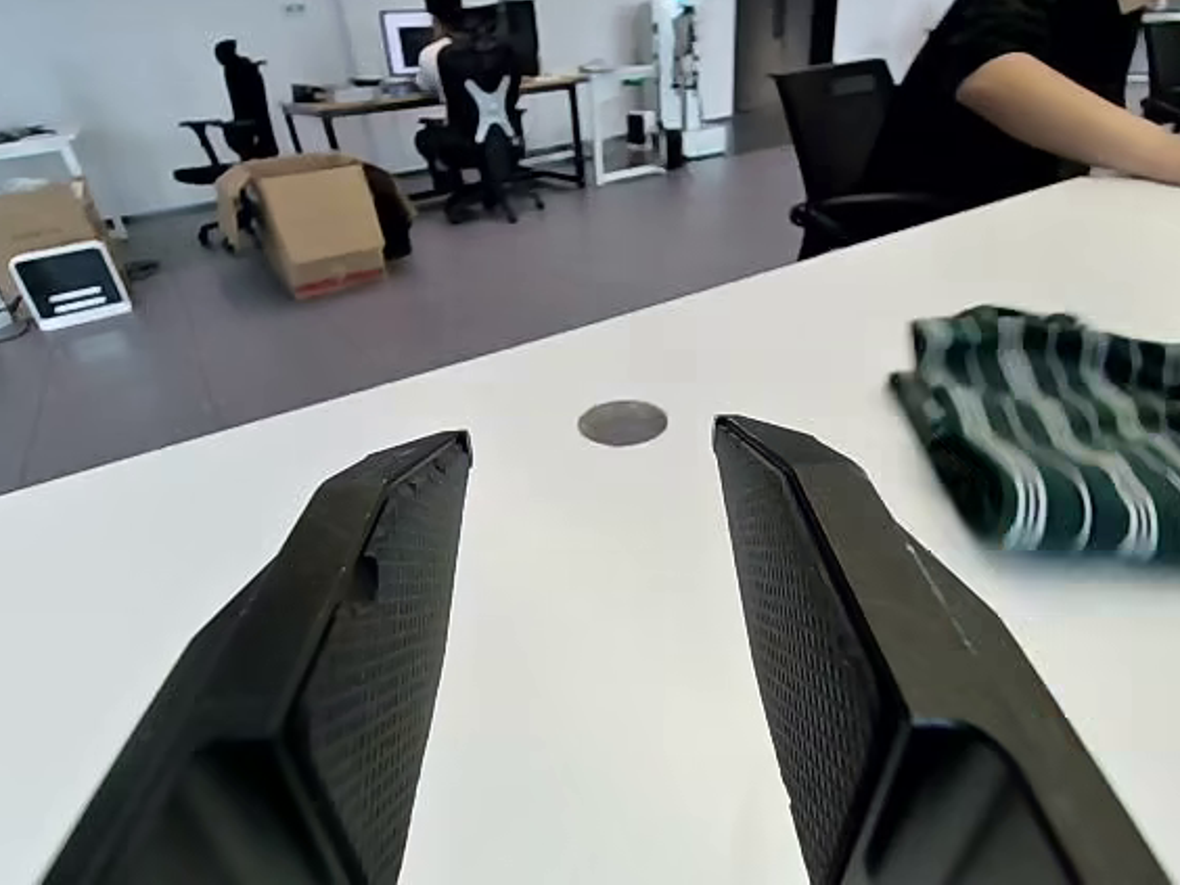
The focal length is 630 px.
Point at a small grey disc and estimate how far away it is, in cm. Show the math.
Pixel: (624, 421)
Opposite edges: (578, 423), (666, 423)
Apparent span = 666 − 578 = 88 px
Real span ≈ 5.6 cm
Distance = focal length × real span / apparent span = 630 × 5.6 / 88 = 40.1 cm
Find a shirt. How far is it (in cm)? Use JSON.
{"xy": [1055, 434], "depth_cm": 31.7}
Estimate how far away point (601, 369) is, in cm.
47.1
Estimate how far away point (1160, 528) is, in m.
0.25
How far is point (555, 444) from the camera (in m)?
0.39
